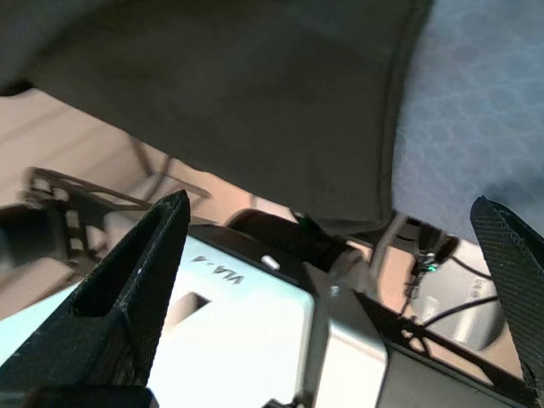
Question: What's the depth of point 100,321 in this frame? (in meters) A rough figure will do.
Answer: Approx. 0.07 m.

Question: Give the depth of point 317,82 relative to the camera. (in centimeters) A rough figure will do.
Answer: Approx. 12 cm.

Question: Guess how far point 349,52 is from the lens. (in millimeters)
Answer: Approx. 102 mm.

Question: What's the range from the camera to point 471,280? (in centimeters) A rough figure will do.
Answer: Approx. 57 cm.

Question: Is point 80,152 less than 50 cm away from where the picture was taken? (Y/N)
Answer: N.

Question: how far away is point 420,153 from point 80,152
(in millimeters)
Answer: Approx. 1414 mm.

